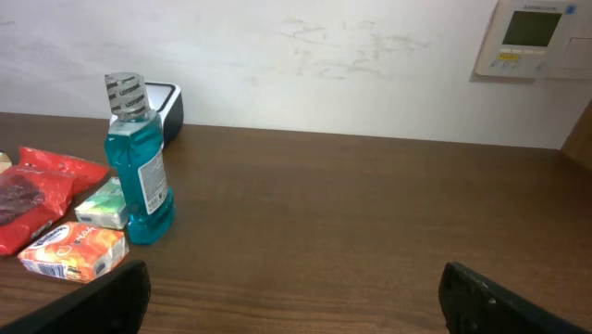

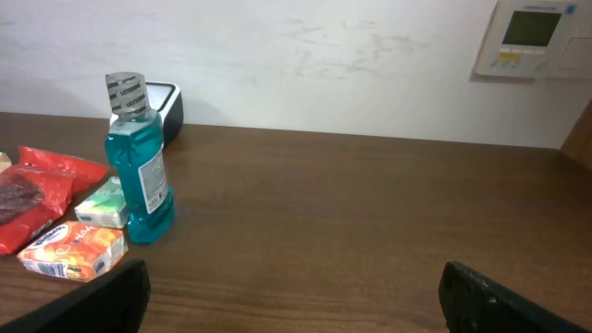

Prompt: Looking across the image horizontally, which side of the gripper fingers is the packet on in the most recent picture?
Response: Left

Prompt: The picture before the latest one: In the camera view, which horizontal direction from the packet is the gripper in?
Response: Right

